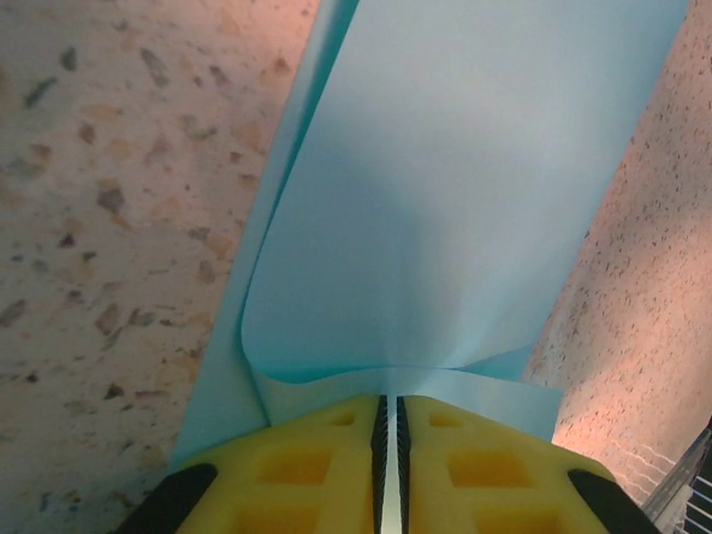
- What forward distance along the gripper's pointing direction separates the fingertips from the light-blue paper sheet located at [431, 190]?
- 1.2 centimetres
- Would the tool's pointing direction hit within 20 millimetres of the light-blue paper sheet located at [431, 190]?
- no
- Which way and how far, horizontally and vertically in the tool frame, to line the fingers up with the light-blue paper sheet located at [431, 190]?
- right: 0.7 centimetres, up: 4.3 centimetres
